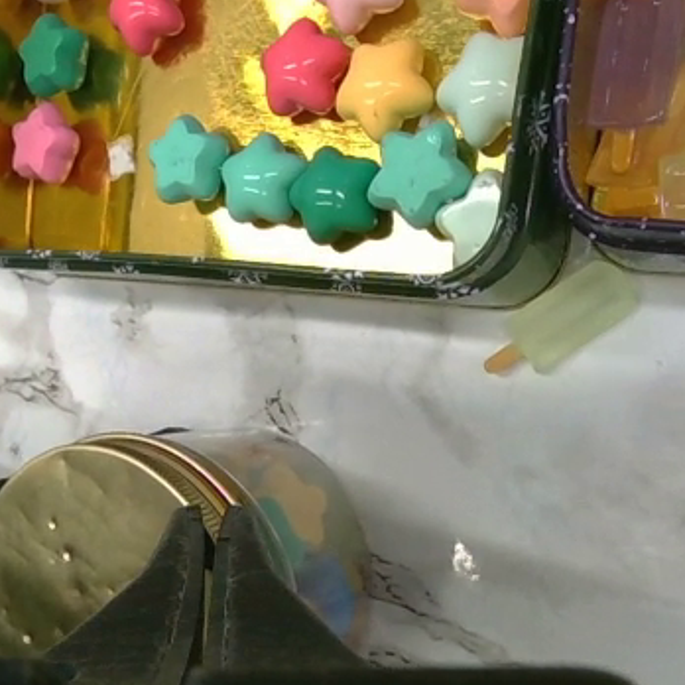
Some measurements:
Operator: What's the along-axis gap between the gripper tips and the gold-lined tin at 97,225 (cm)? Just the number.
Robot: 12.6
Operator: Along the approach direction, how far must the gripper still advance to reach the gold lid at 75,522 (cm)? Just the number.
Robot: 1.3
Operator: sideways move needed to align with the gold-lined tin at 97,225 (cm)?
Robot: left: 4.1
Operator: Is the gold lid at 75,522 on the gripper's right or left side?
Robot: left
